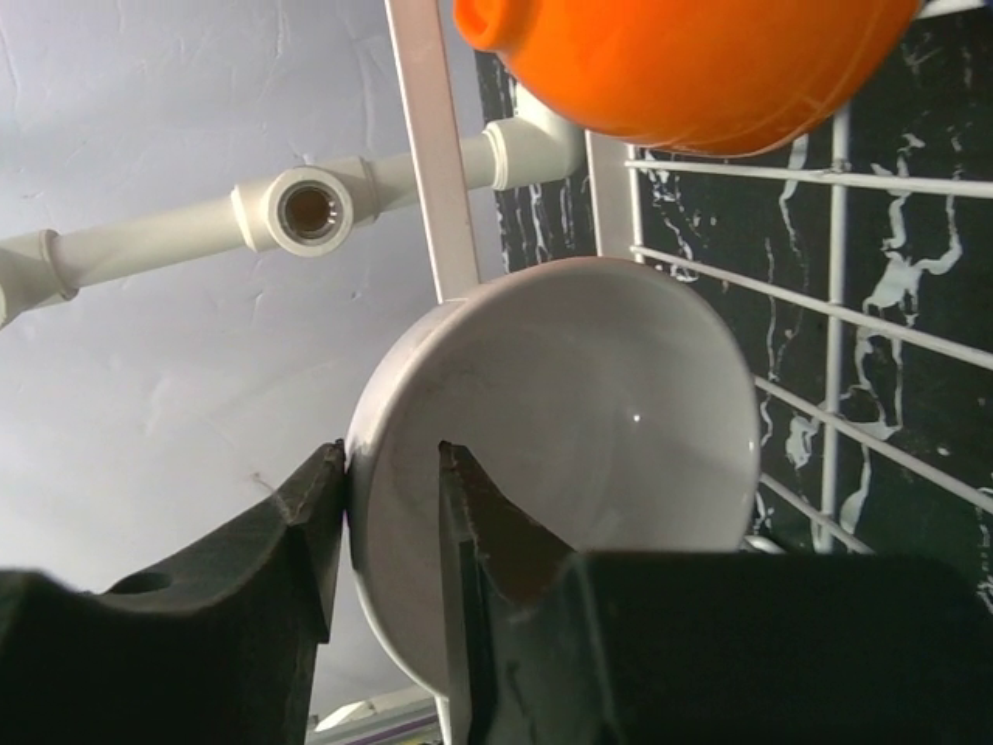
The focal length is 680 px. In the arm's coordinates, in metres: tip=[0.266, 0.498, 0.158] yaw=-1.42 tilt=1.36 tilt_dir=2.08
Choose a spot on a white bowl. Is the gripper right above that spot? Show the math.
White bowl: at (573, 371)
Spot straight below the gripper: (906, 339)
Gap right in the image ≈ -0.017 m
Gap up in the image ≈ -0.022 m
Image right, in the arm's axes = (cos(yaw), sin(yaw)) = (cos(-1.42), sin(-1.42)) = (0.150, -0.989)
Image up, in the arm's axes = (-sin(yaw), cos(yaw)) = (0.989, 0.150)
Move = gap right × image right + gap up × image up = -0.017 × (0.150, -0.989) + (-0.022) × (0.989, 0.150) = (-0.024, 0.014) m
Goal = tip + move = (0.266, 0.498) + (-0.024, 0.014) = (0.242, 0.512) m
Length of the move = √((-0.024)² + 0.014²) = 0.028 m
Lined up (within 0.02 m)? 0.028 ≥ 0.02, so no
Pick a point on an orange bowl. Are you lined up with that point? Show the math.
Orange bowl: at (714, 76)
Spot straight below the gripper: (906, 339)
Gap right in the image ≈ -0.039 m
Gap up in the image ≈ 0.057 m
Image right, in the arm's axes = (cos(yaw), sin(yaw)) = (cos(-1.42), sin(-1.42)) = (0.150, -0.989)
Image up, in the arm's axes = (-sin(yaw), cos(yaw)) = (0.989, 0.150)
Move = gap right × image right + gap up × image up = -0.039 × (0.150, -0.989) + 0.057 × (0.989, 0.150) = (0.051, 0.047) m
Goal = tip + move = (0.266, 0.498) + (0.051, 0.047) = (0.317, 0.545) m
Length of the move = √(0.051² + 0.047²) = 0.069 m
Lined up (within 0.02 m)? 0.069 ≥ 0.02, so no
